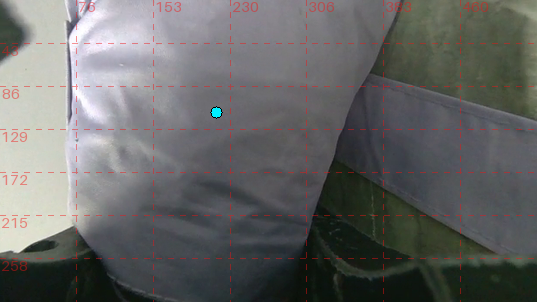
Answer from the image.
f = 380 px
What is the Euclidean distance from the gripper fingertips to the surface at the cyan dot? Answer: Around 3.2 in
